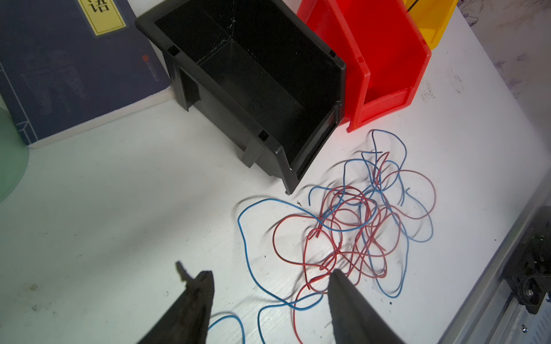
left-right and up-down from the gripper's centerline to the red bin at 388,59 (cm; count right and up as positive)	16.7, 9.5
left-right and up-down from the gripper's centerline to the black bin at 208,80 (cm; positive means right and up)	-4.8, 7.8
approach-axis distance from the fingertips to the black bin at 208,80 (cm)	9.6
